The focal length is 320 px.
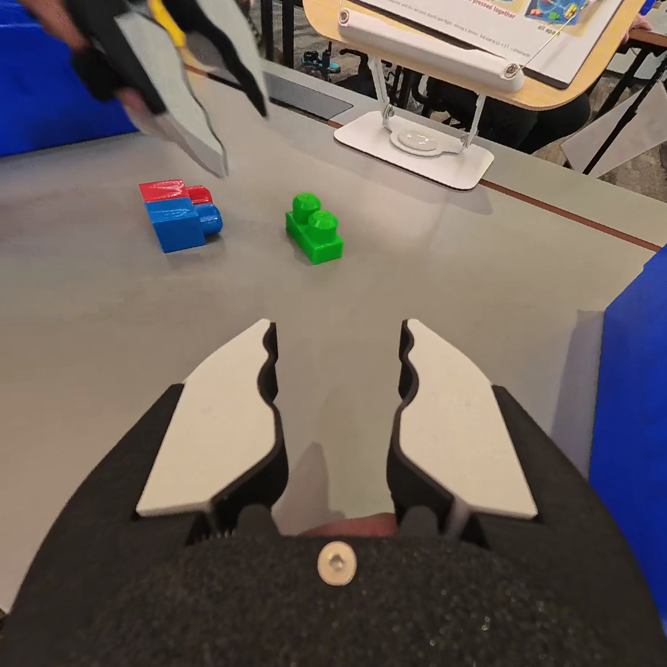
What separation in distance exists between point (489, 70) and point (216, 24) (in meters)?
0.264

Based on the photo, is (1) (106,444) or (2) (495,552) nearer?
(2) (495,552)

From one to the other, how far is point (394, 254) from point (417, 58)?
0.219m

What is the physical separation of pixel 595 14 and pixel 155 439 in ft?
1.585

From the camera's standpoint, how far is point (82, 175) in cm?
35.0

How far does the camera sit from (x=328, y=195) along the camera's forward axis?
1.276 feet

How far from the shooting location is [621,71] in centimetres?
421.7

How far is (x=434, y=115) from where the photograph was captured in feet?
8.011

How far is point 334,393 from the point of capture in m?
0.224

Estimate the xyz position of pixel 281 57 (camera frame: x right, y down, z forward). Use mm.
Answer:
(-416, -2205, 2630)

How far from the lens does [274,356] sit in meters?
0.126

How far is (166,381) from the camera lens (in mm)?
216

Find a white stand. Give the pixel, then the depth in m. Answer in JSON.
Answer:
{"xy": [412, 148], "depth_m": 0.479}

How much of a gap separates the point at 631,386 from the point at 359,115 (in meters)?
0.562

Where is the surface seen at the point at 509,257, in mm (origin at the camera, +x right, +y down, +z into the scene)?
(198, -85, 354)

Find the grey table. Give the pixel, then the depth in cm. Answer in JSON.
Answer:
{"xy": [412, 279], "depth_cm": 31.2}

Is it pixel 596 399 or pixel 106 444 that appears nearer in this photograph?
pixel 106 444

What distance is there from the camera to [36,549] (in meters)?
0.154
